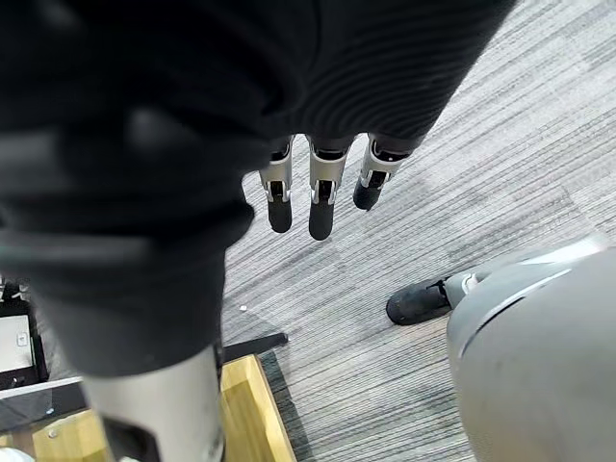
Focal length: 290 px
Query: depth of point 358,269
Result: Around 567mm.
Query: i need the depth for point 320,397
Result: Looks like 567mm.
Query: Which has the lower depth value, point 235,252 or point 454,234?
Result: The nearer one is point 454,234.
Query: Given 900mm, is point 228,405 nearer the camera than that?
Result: yes
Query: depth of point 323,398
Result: I'd estimate 565mm.
